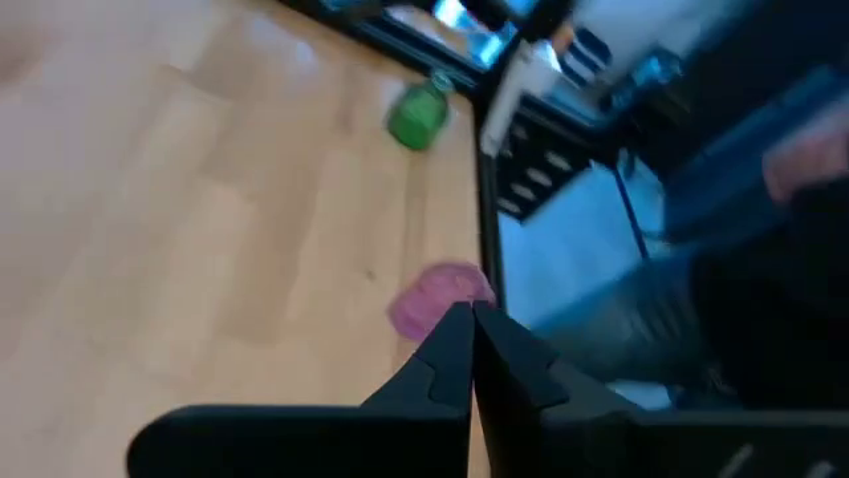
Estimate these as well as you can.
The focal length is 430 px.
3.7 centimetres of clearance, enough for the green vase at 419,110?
No.
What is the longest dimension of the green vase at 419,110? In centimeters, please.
Approximately 9.5 centimetres.
